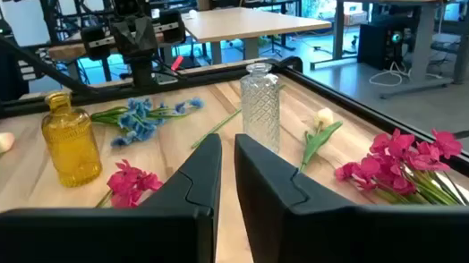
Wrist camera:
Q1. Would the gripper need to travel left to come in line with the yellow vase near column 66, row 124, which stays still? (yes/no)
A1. Yes

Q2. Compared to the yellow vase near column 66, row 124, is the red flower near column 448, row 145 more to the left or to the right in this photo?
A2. right

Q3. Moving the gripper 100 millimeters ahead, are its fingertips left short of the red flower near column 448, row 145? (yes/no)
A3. Yes

